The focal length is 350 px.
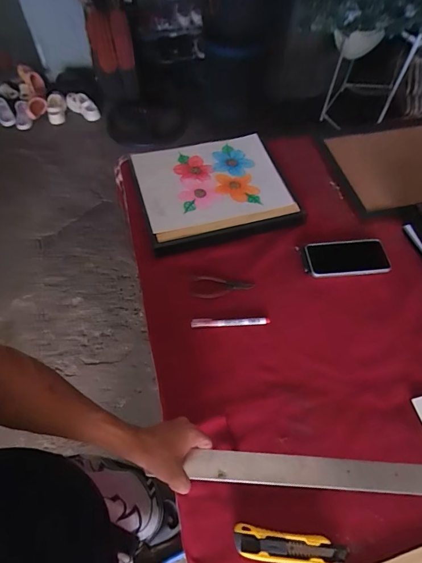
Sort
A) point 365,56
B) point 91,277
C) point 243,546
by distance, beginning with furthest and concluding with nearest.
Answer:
point 365,56 > point 91,277 > point 243,546

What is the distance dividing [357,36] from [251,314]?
5.908 ft

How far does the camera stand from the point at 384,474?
492 millimetres

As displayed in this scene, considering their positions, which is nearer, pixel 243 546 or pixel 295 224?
pixel 243 546

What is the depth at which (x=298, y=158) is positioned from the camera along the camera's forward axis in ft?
2.78

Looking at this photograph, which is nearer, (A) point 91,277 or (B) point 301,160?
(B) point 301,160

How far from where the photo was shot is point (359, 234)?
0.74 metres

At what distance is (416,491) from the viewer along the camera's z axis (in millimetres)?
485

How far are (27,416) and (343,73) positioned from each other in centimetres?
232.4

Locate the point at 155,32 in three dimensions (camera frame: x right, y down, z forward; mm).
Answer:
(-316, -1418, 2016)

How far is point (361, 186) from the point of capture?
0.85m

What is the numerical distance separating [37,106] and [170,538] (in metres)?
2.42

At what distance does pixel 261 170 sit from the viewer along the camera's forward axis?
81.6cm

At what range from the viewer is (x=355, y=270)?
2.292 ft

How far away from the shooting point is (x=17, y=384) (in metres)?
0.37

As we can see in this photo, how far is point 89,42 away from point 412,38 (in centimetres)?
180.1

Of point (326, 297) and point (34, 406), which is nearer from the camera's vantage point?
point (34, 406)

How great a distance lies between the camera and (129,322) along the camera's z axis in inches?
59.29

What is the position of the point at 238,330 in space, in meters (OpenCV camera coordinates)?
(0.048, 0.087, 0.631)

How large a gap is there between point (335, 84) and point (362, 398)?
210.7 centimetres

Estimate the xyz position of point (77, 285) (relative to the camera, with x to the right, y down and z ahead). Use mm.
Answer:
(-603, 19, 1592)

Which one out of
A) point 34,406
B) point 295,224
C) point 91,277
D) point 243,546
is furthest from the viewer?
point 91,277

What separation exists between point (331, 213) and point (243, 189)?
19.8cm
